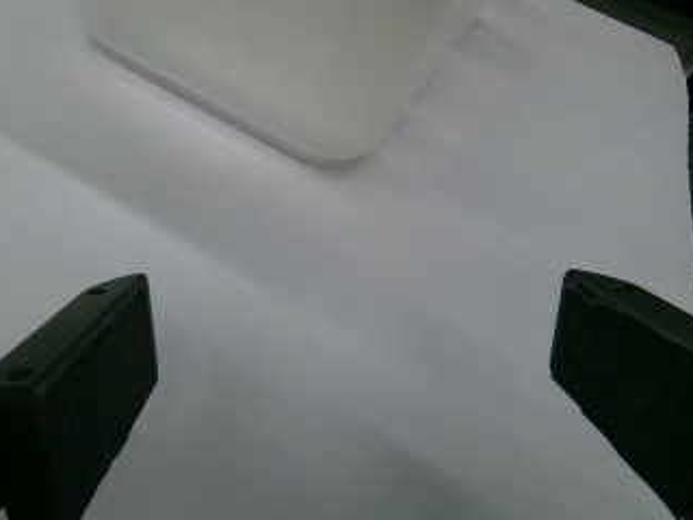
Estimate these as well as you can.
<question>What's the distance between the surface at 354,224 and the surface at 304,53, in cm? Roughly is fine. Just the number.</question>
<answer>6</answer>
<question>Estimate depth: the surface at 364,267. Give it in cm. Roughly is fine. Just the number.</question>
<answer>16</answer>
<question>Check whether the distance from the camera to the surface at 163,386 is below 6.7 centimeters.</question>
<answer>no</answer>
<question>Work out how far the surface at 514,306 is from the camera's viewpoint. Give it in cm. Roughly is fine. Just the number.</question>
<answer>17</answer>
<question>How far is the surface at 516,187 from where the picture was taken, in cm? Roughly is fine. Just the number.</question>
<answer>21</answer>
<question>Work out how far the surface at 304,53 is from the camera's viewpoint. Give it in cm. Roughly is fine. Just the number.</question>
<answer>14</answer>
